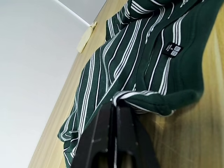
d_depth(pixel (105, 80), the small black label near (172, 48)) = 6.5 centimetres
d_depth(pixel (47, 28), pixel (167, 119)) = 60.2 centimetres
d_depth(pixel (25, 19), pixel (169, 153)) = 54.5 centimetres
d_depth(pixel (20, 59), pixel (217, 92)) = 50.9 centimetres
